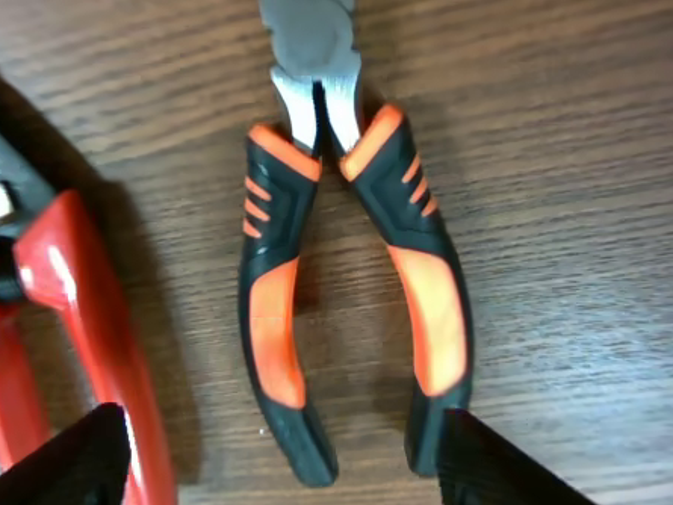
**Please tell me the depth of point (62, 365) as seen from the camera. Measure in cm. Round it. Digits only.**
13

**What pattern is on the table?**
The table has a brown wood-grain pattern.

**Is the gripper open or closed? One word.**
Open

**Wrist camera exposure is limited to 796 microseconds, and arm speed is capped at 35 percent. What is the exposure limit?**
796 microseconds

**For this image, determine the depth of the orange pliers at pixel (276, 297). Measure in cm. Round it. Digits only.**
11

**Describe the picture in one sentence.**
Pliers with black and orange handles lie on a wooden surface beside a red-handled tool, with dark gripper fingers at the bottom edge.

